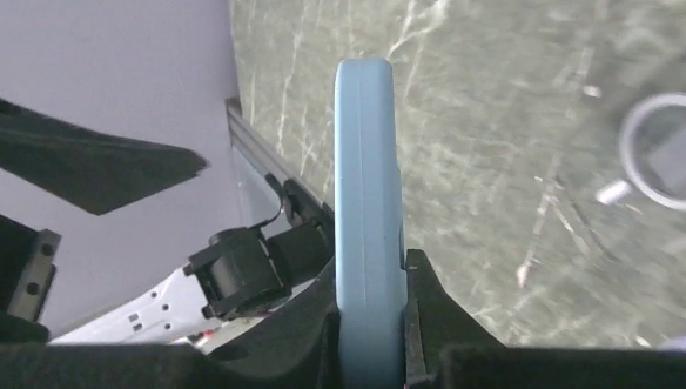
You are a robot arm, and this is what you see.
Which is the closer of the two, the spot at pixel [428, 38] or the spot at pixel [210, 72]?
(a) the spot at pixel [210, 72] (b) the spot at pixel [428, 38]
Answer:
(b) the spot at pixel [428, 38]
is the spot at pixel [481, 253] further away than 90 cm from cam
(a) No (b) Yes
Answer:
(a) No
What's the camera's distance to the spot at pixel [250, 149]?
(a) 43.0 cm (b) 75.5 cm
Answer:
(b) 75.5 cm
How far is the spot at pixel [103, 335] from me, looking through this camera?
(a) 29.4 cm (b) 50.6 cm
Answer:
(b) 50.6 cm
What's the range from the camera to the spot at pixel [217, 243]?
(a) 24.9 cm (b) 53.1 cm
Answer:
(b) 53.1 cm
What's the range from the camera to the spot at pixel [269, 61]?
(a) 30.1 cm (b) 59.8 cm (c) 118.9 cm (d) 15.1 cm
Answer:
(b) 59.8 cm
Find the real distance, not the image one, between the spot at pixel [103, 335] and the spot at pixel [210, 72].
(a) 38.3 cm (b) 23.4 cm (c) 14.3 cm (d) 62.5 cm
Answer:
(a) 38.3 cm
